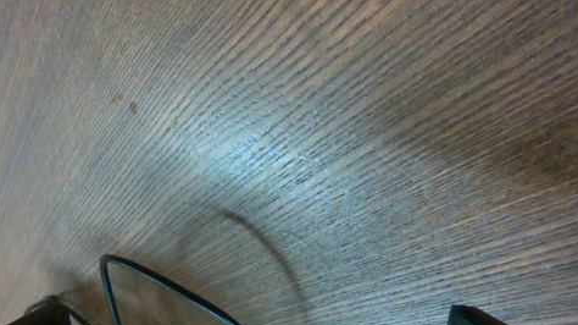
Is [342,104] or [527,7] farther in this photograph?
[342,104]

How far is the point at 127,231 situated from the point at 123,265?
0.087 feet

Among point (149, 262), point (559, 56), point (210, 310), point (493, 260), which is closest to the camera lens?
point (559, 56)

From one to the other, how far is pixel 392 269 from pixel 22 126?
25.3cm

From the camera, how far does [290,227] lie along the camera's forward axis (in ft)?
0.51

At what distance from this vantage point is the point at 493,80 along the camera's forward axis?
0.11m

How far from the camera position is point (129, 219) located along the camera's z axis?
21.6 cm

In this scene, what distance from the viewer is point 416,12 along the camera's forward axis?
0.369 feet

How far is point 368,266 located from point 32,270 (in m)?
0.31

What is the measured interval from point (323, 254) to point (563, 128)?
85mm

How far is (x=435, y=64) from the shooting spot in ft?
0.37

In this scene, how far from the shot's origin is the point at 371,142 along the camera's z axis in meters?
0.13

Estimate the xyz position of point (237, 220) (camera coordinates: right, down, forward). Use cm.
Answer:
(-2.3, 2.5, 17.1)

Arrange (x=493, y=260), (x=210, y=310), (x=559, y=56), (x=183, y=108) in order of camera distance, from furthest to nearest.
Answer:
(x=210, y=310)
(x=183, y=108)
(x=493, y=260)
(x=559, y=56)

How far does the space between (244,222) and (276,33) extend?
7.8 cm

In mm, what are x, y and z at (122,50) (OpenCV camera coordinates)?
(-78, -52, 181)

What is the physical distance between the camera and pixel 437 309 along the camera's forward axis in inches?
5.21

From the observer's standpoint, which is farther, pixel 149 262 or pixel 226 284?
pixel 149 262

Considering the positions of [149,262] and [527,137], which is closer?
[527,137]

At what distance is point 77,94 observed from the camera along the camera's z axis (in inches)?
8.27

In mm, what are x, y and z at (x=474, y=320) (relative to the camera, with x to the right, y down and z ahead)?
(41, 35, 88)

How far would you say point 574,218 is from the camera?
0.11m
